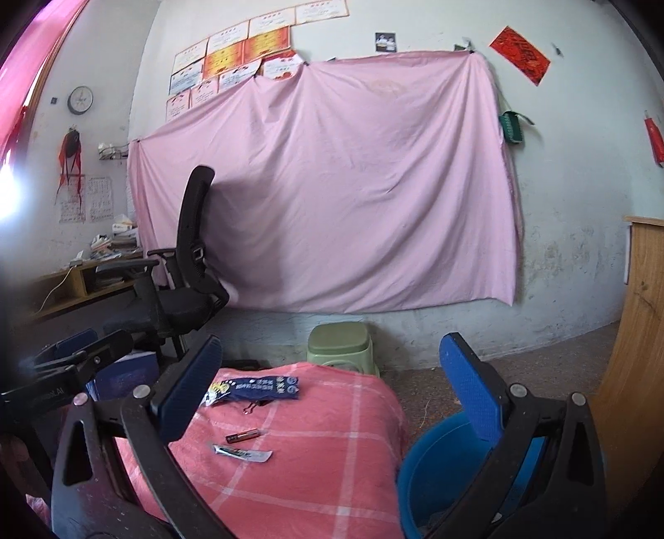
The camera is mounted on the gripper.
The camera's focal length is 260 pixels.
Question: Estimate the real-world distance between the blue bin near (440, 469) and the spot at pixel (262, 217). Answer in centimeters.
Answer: 102.0 centimeters

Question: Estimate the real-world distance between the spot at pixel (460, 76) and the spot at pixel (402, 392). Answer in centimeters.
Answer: 137.3 centimeters

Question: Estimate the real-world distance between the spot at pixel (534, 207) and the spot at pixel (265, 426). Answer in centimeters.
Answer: 121.4 centimeters

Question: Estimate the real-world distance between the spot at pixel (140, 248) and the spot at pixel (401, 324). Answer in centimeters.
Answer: 136.0 centimeters

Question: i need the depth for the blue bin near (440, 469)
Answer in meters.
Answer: 0.233 meters

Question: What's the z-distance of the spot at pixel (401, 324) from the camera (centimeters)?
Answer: 103.2 centimeters

